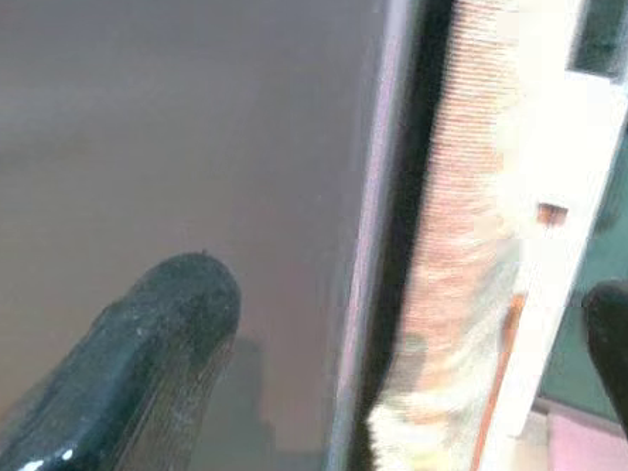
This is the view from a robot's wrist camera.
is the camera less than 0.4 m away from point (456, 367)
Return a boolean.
True
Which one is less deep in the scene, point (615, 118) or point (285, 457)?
Point (285, 457).
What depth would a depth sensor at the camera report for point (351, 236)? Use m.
0.192 m.
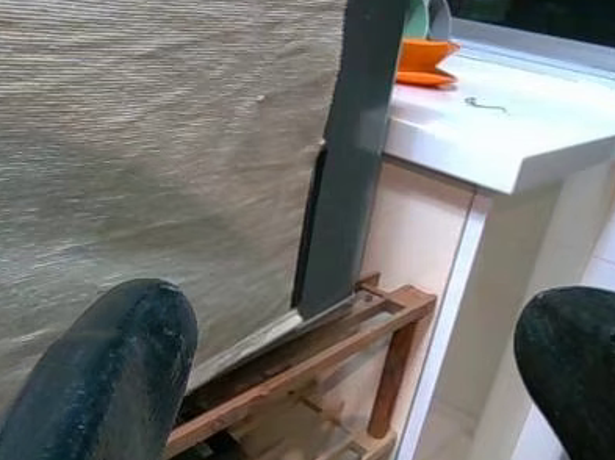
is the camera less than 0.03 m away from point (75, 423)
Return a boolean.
False
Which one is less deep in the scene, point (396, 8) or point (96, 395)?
Point (96, 395).
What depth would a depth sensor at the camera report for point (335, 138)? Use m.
0.447 m.
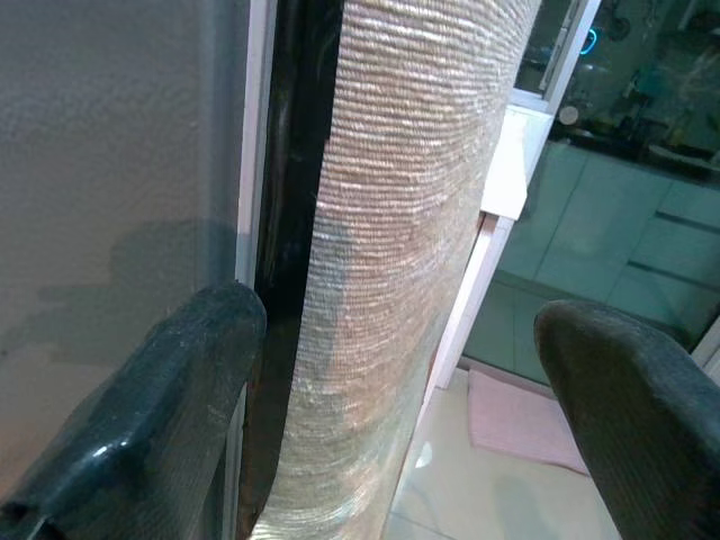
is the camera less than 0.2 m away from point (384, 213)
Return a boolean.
True
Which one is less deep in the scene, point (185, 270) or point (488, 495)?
Point (185, 270).
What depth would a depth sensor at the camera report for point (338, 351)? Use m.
0.114 m.
